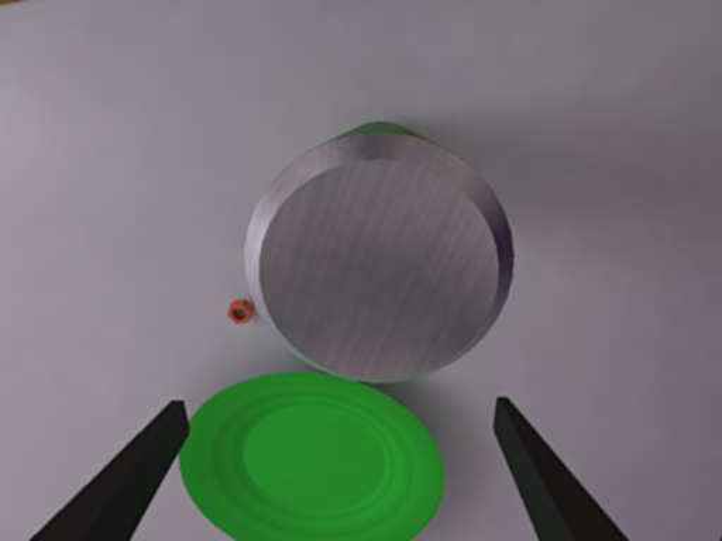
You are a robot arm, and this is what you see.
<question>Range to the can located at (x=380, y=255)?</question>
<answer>6.9cm</answer>
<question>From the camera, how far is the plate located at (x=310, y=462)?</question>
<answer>27.0cm</answer>
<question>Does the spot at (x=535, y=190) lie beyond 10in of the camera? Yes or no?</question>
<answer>No</answer>
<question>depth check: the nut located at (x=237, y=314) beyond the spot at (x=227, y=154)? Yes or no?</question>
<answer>Yes</answer>
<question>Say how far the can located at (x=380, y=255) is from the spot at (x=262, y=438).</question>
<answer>24.0cm</answer>
